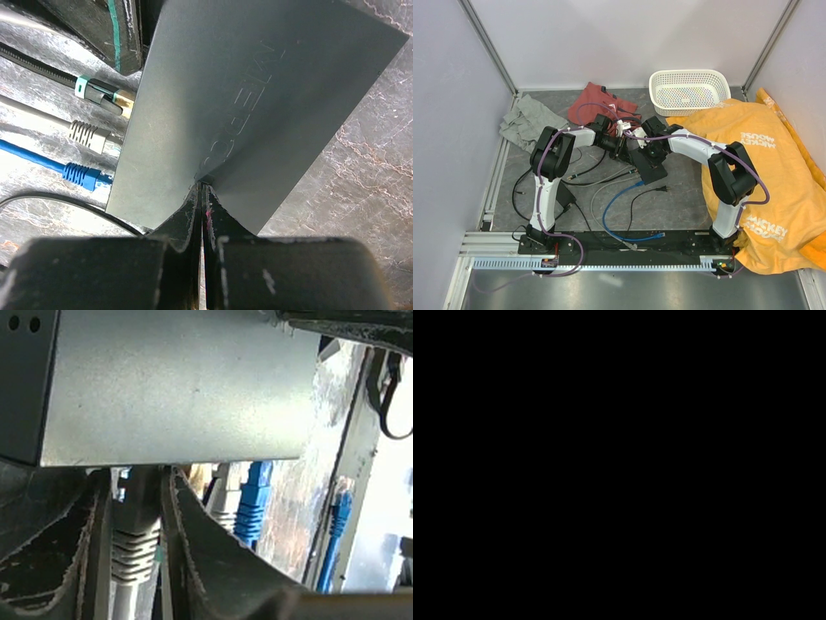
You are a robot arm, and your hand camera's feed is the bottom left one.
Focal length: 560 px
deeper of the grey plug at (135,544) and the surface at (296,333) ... The surface at (296,333)
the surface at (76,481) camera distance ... 0.144 metres
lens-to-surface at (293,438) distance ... 0.217 metres
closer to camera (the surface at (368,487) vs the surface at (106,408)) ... The surface at (106,408)
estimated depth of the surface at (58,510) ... 0.139 metres
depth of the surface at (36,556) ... 0.088 metres
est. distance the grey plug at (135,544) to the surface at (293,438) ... 0.095 metres
